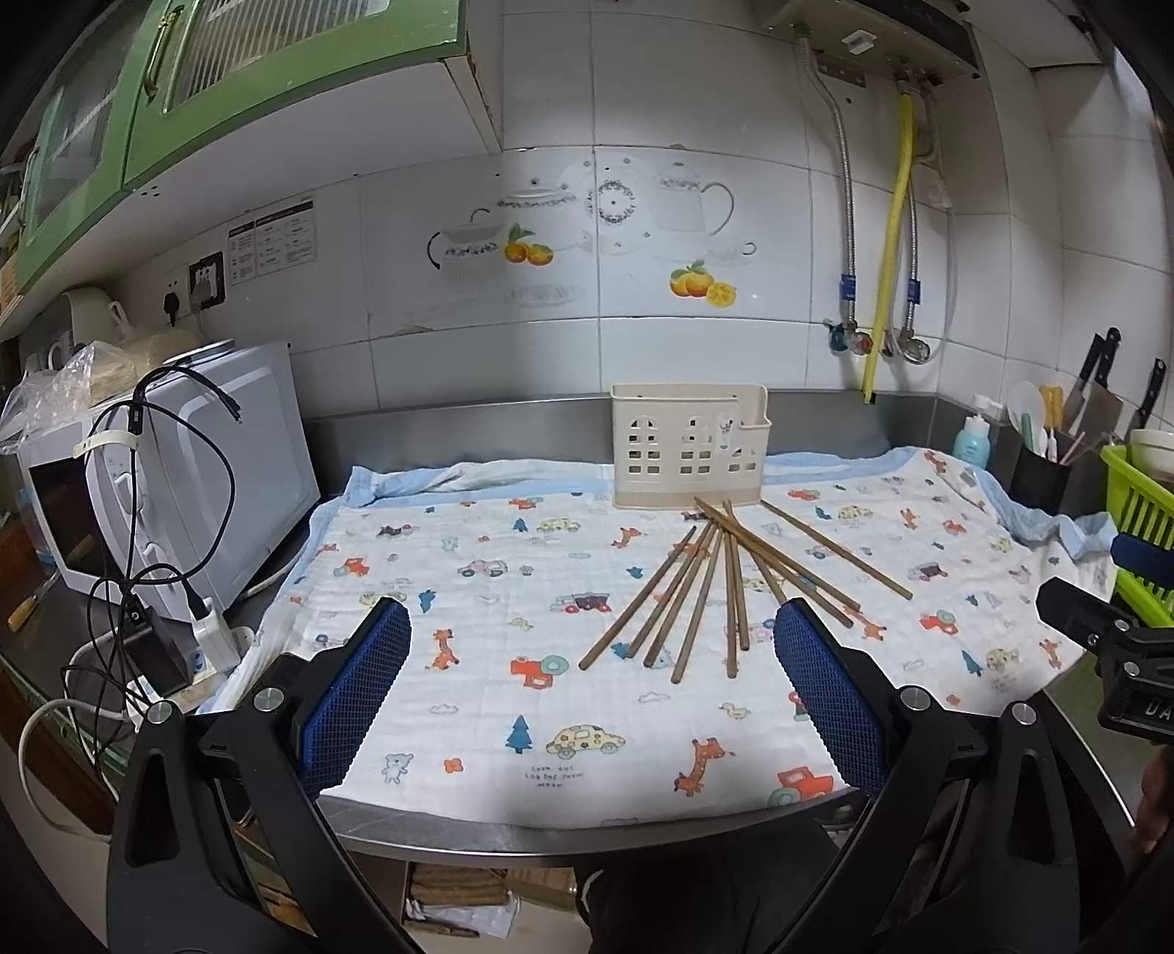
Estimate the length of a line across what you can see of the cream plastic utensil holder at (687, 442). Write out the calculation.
True size ≈ 19.1 cm
Opposite edges: (613, 446), (767, 446)
Size in the image = 767 − 613 = 154 px
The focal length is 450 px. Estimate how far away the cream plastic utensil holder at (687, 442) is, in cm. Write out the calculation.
Depth = focal length × true size ÷ size in the image = 450 × 19.1 ÷ 154 = 55.8 cm
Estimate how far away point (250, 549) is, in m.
0.409
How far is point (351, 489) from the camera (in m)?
0.603
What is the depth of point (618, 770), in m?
0.245
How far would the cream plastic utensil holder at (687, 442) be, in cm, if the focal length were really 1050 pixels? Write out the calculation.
Depth = focal length × true size ÷ size in the image = 1050 × 19.1 ÷ 154 = 130.2 cm
